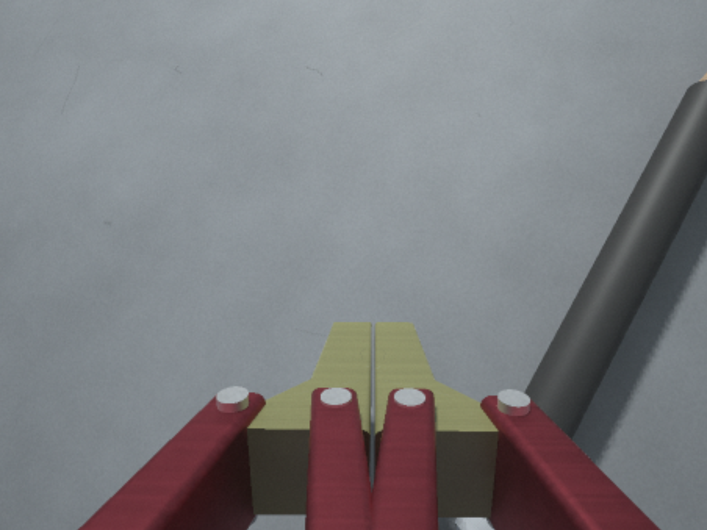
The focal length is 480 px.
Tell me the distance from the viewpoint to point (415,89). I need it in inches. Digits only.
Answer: 5.3
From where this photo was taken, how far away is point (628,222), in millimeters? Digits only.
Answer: 101
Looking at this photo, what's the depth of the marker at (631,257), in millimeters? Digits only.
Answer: 97
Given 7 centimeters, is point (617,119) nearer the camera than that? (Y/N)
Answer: N
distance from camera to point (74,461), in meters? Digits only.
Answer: 0.126
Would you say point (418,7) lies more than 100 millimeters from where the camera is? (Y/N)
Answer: Y
